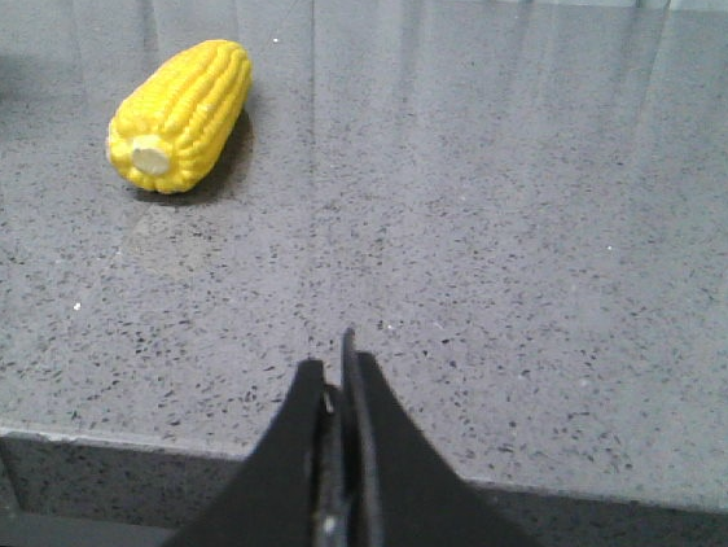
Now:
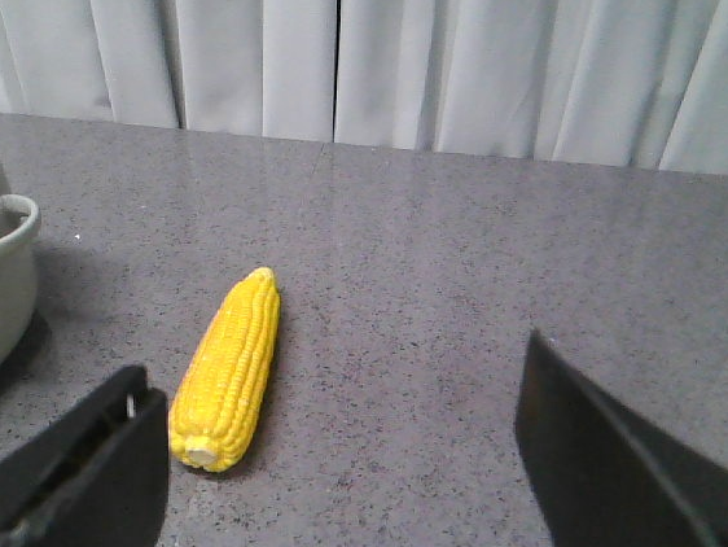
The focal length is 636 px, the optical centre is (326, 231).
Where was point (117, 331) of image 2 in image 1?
[57, 105]
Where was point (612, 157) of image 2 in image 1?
[618, 0]
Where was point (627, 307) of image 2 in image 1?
[652, 89]
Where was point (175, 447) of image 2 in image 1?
[118, 156]
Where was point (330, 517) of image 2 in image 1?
[315, 232]
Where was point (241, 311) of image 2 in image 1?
[203, 49]
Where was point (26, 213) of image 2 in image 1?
out of view
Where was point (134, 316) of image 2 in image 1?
[79, 96]
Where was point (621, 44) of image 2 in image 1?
out of view
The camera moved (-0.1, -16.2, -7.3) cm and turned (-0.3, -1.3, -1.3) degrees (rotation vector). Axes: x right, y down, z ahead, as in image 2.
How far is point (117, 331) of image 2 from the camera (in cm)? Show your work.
Same point in image 1: (57, 105)
Lens distortion: small
Corrected for the turn = (57, 105) rotated by (0.3, 1.3, 1.3) degrees = (77, 97)
Parallax in y = 97 - 331 = -234 px
Pixels from centre = 97 - 231 = -134 px
Depth = (focal length * move down - pixels from centre * move ahead) / parallax = (636 * (-16.2) - (-134) * (-7.3)) / (-234) = (-10303.2 - 978.2) / (-234) = -11281.4 / (-234) = 48.2 cm
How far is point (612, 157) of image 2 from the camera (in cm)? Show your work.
Same point in image 1: (618, 0)
Lens distortion: small
Corrected for the turn = (618, 0) rotated by (0.3, 1.3, 1.3) degrees = (642, 1)
Parallax in y = 1 - 157 = -156 px
Pixels from centre = 1 - 231 = -230 px
Depth = (focal length * move down - pixels from centre * move ahead) / parallax = (636 * (-16.2) - (-230) * (-7.3)) / (-156) = (-10303.2 - 1679) / (-156) = -11982.2 / (-156) = 76.8 cm
